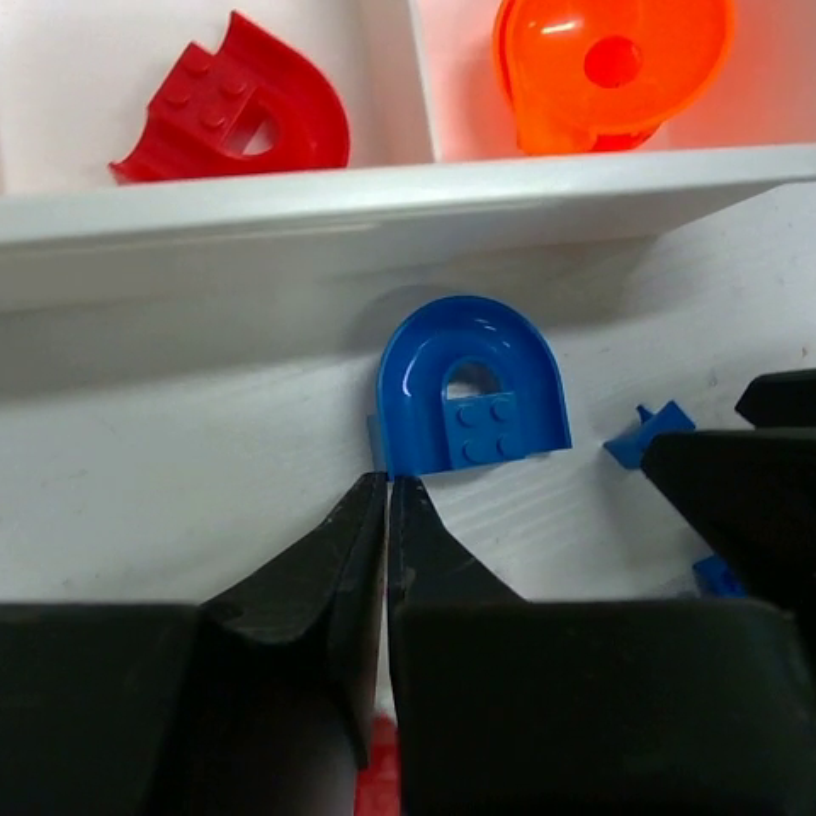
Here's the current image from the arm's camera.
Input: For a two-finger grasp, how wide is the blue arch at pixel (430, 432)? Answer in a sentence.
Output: The real width of the blue arch at pixel (430, 432) is roughly 4.2 cm.
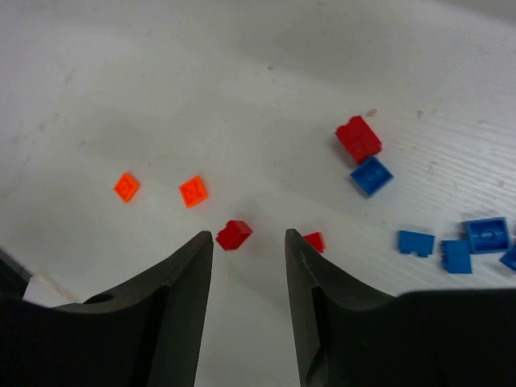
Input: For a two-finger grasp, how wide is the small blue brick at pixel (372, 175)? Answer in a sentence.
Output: The real width of the small blue brick at pixel (372, 175) is roughly 1.7 cm.
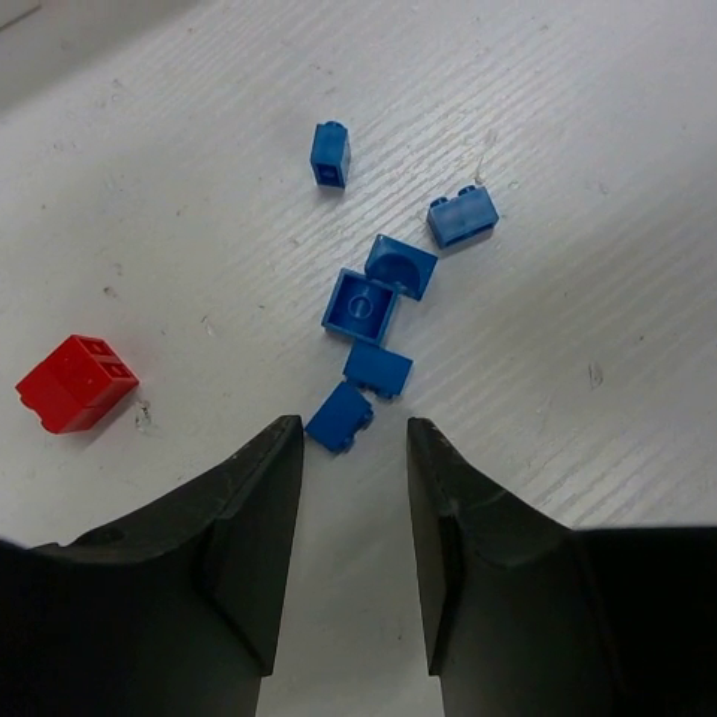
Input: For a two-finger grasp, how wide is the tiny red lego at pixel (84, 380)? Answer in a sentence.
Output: The real width of the tiny red lego at pixel (84, 380) is roughly 2.3 cm.
